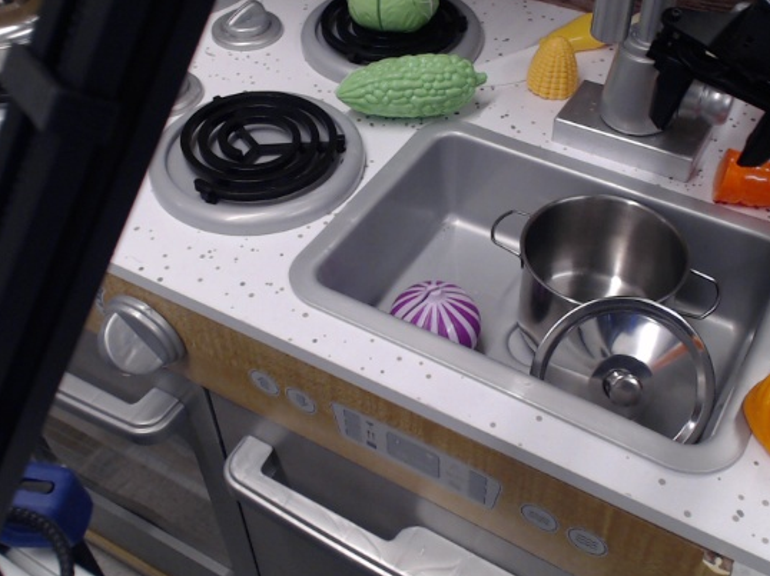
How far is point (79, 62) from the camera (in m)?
0.153
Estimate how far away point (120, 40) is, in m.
0.154
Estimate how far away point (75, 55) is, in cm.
15.4
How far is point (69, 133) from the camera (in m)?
0.156
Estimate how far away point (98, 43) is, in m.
0.151
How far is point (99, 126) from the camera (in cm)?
16.0
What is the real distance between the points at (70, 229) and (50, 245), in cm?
0.5
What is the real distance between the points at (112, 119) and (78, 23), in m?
0.018
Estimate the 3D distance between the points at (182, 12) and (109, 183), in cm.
3.6
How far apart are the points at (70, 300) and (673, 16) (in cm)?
36.6
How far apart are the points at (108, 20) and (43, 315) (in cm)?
6.1
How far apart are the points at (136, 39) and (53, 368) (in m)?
0.072
